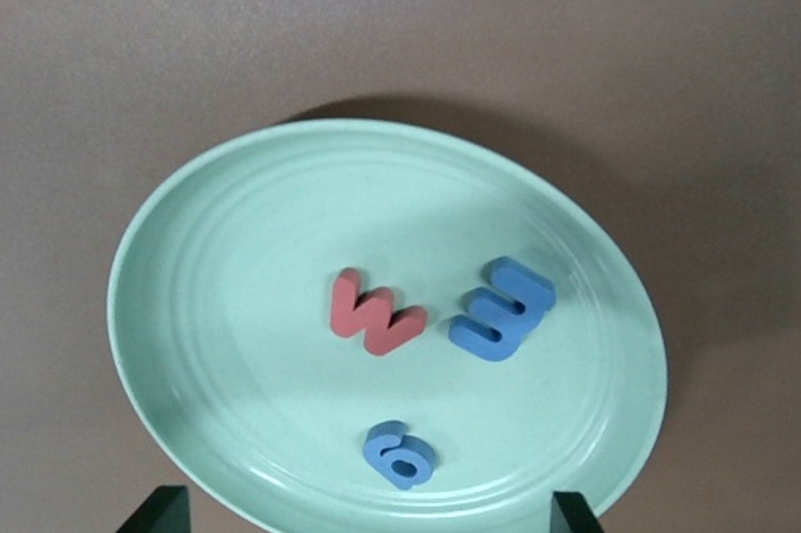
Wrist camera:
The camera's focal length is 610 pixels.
1. In which direction and by how much should the end effector translate sideways to align with the green plate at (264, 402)?
1: 5.3 centimetres left 2: 5.3 centimetres right
1
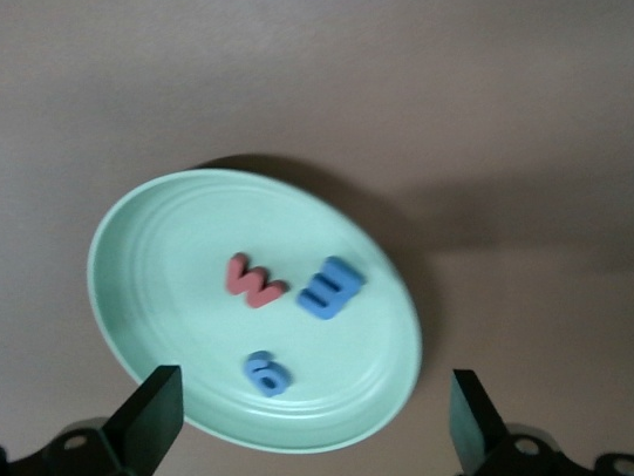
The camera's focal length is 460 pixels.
2. In which direction and by how much should the end effector translate sideways to align with the green plate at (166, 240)?
1: 9.8 centimetres right 2: 9.8 centimetres left
2
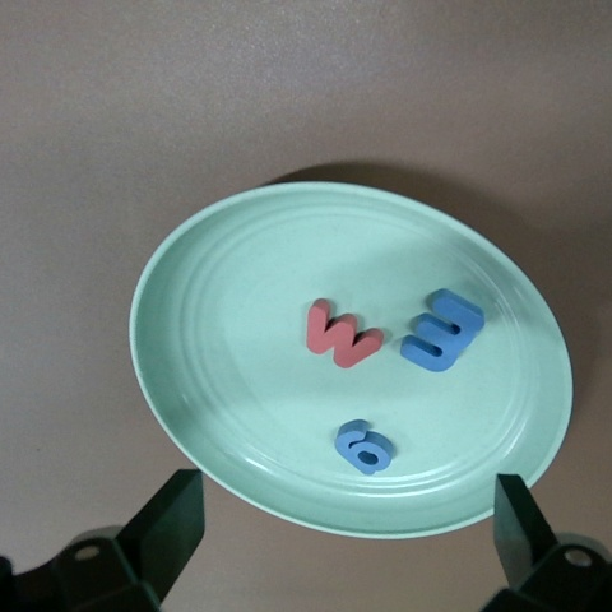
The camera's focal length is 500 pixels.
3. In which direction and by how much should the end effector translate sideways to align with the green plate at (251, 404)?
1: 6.0 centimetres left 2: 6.0 centimetres right
1
